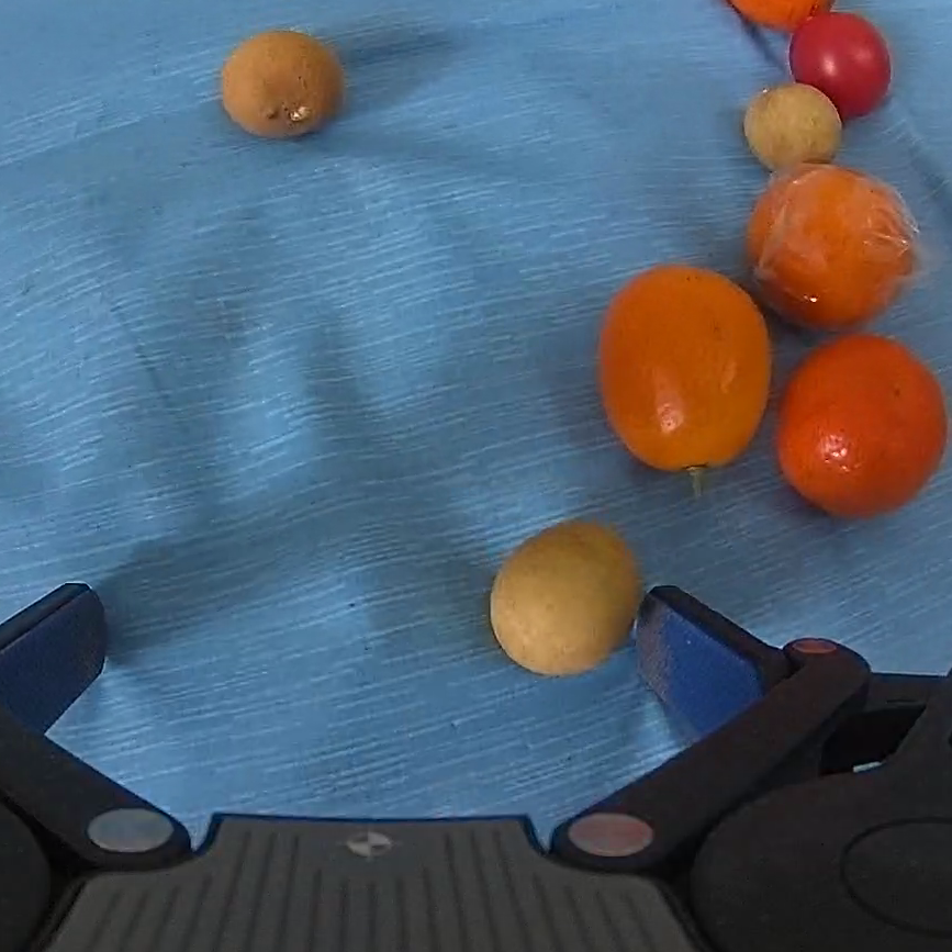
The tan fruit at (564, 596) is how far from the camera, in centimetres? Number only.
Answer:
13.0
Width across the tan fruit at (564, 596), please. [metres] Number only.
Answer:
0.027
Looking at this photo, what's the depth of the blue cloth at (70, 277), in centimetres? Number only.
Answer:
17.2
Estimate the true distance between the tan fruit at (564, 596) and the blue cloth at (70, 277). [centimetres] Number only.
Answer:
12.3
